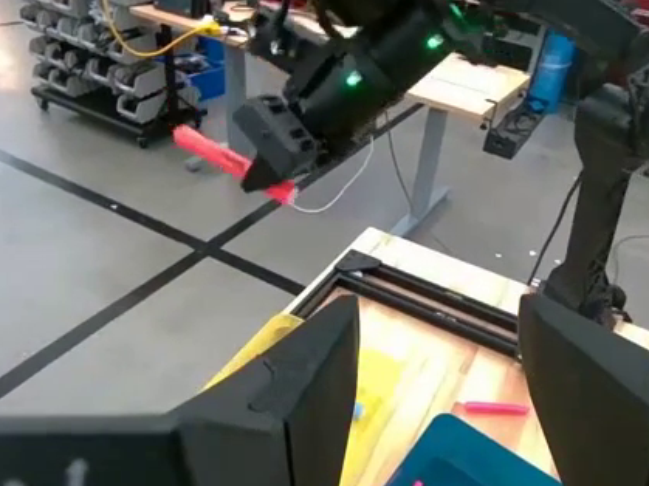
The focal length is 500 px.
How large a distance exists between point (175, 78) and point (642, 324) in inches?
112.70

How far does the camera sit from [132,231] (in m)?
2.432

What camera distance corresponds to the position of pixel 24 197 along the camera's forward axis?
102.62 inches

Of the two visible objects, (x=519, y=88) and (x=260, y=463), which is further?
(x=519, y=88)

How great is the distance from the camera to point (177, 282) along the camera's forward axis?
2153 millimetres

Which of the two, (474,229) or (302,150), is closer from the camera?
(302,150)

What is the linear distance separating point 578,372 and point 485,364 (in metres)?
0.682

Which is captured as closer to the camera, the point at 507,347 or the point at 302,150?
the point at 302,150

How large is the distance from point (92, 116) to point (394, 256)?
10.004 ft

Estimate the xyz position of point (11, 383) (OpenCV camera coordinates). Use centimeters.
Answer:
(-97.1, 44.0, 173.1)

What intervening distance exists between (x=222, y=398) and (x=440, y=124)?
92.23 inches

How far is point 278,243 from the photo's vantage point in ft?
7.927

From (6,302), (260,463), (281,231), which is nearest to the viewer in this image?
(260,463)

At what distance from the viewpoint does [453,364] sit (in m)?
0.707

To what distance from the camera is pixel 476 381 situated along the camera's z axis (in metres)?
0.682

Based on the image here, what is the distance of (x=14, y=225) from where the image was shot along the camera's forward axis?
241.7 centimetres

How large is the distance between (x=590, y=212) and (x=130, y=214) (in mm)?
2342

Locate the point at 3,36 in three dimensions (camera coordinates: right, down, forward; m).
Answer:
(-2.558, -1.674, 4.401)

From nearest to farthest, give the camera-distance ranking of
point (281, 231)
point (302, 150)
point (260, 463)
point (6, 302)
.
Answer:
point (260, 463) → point (302, 150) → point (6, 302) → point (281, 231)

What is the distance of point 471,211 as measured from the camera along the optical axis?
274.2cm

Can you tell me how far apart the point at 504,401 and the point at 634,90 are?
42.7 cm

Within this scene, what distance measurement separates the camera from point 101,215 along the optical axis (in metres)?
2.512

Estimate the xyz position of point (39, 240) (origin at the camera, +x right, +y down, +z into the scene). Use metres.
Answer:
(-1.211, -0.012, 2.343)
